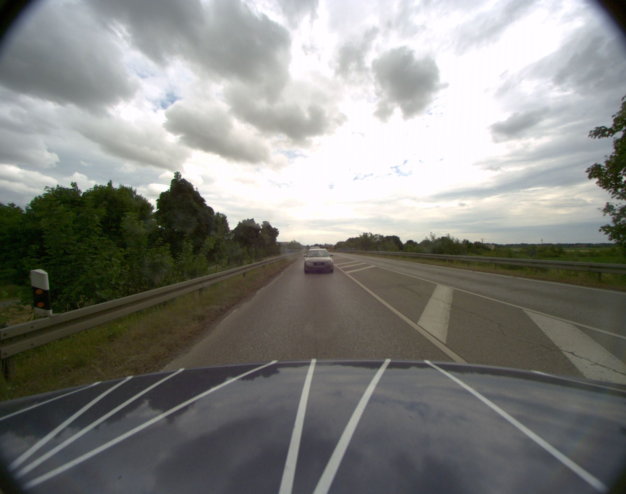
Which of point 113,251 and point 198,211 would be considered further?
point 198,211

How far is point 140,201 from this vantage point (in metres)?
21.4

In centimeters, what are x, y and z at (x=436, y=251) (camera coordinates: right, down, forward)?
(1190, 17, 2149)

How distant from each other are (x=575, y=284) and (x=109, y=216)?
29043 mm

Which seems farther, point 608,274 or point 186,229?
point 186,229

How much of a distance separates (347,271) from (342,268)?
1.75m

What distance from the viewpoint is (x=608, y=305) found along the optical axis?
547 centimetres

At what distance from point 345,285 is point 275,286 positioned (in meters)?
3.01

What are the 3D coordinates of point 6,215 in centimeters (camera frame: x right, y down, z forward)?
(-3707, -410, 2646)

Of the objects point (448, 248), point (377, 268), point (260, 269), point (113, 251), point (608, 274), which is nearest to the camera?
point (113, 251)

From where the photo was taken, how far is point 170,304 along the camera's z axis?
4.81m

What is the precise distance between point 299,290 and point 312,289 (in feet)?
1.67

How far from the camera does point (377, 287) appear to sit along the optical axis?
870cm

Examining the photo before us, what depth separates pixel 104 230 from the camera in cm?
1901

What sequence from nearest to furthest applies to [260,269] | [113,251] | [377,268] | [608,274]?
[113,251]
[608,274]
[260,269]
[377,268]

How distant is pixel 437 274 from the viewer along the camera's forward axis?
38.8ft

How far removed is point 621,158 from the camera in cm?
717

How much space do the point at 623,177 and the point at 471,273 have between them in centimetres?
621

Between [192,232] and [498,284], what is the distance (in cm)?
1788

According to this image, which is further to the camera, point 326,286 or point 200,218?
point 200,218

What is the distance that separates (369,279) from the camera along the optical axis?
10671 millimetres

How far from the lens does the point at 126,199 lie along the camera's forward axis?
796 inches

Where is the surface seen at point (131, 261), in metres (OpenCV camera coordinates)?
(-5.19, 0.35, 6.23)
